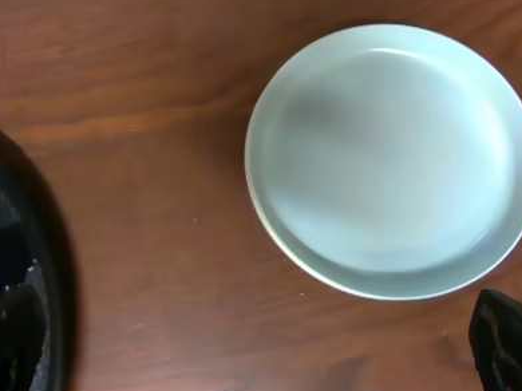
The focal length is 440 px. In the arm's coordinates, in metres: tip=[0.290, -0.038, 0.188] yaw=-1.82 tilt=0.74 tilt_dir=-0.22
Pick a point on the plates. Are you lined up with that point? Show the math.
Plates: at (392, 158)
Spot straight below the gripper: (261, 314)
Gap right in the picture ≈ 0.094 m
Gap up in the picture ≈ 0.104 m
Picture right, in the arm's axes = (cos(yaw), sin(yaw)) = (cos(-1.82), sin(-1.82)) = (-0.247, -0.969)
Picture up, in the arm's axes = (-sin(yaw), cos(yaw)) = (0.969, -0.247)
Move = gap right * picture right + gap up * picture up = 0.094 * (-0.247, -0.969) + 0.104 * (0.969, -0.247) = (0.078, -0.117) m
Goal = tip + move = (0.290, -0.038) + (0.078, -0.117) = (0.368, -0.155) m
Length of the move = sqrt(0.078^2 + (-0.117)^2) = 0.141 m
Lined up (within 0.02 m)? 0.141 >= 0.02, so no
